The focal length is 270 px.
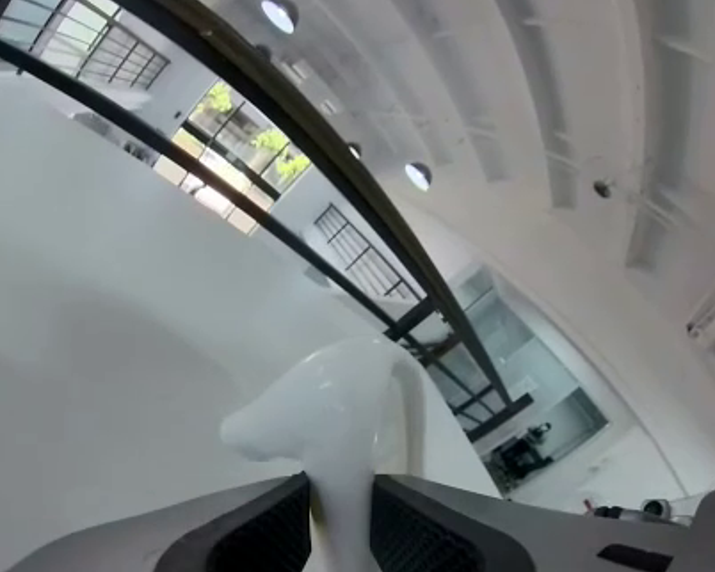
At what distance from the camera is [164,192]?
13.94 inches

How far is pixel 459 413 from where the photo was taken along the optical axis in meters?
2.136

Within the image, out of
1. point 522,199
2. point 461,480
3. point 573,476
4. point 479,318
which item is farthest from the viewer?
point 479,318

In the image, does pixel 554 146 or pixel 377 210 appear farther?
pixel 554 146

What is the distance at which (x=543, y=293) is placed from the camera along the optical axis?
392.4 cm

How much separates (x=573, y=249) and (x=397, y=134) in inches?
180.54

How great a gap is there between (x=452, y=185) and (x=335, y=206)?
3549 millimetres

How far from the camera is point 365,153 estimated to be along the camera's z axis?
7383 mm

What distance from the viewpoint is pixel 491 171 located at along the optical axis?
511.0cm

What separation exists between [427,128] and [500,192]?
196.6cm

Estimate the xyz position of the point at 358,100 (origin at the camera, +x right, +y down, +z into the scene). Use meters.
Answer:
(0.080, -4.458, 6.090)

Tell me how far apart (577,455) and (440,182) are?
21.041 ft

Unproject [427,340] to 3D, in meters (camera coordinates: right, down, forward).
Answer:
(1.175, 0.871, 4.357)

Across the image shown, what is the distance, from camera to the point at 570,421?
16.801 feet

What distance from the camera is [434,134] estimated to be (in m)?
5.441

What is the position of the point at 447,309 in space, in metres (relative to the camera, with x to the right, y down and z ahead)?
(0.363, 0.089, 1.072)

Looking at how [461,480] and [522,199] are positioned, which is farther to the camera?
[522,199]

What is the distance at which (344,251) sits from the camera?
7.319 meters

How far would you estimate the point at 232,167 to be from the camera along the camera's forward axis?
693.8 cm

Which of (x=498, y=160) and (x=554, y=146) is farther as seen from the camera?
(x=498, y=160)

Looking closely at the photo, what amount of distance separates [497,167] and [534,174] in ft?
2.677

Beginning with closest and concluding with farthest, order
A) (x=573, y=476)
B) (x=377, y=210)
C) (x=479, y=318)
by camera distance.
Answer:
1. (x=377, y=210)
2. (x=573, y=476)
3. (x=479, y=318)

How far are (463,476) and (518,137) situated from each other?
16.449 feet
